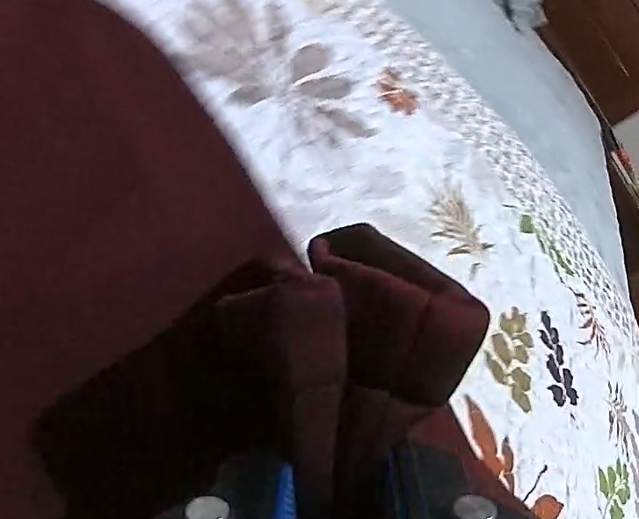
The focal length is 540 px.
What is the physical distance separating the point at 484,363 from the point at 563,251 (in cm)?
31.0

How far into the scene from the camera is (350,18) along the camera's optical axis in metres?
0.523

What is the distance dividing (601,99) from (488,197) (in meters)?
1.490

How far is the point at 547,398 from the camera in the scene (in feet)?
1.243

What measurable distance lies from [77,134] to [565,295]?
0.467 metres

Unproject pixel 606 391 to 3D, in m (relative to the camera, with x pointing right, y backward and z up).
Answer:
(0.283, -0.468, -0.128)

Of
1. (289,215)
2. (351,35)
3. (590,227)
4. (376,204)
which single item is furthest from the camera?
(590,227)

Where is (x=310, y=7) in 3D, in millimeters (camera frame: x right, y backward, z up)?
(-10, -472, 239)

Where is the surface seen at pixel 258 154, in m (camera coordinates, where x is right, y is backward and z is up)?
(-0.033, -0.292, 0.058)

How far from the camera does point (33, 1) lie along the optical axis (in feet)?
0.663

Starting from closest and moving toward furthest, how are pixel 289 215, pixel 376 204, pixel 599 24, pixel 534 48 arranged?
pixel 289 215 < pixel 376 204 < pixel 534 48 < pixel 599 24

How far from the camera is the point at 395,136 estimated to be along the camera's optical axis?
0.419 meters

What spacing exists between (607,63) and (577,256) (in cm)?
135.4

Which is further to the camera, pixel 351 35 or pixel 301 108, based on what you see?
pixel 351 35

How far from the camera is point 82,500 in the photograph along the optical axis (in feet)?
0.438

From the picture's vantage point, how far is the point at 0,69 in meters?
0.179

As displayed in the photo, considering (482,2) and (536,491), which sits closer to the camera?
(536,491)

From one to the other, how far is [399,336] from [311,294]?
0.018 metres

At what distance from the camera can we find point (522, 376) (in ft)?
1.213

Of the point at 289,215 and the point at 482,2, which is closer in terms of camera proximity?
the point at 289,215

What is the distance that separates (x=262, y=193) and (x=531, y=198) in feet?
1.460

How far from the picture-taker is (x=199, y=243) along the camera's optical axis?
8.34 inches

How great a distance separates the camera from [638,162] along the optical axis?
5.944ft
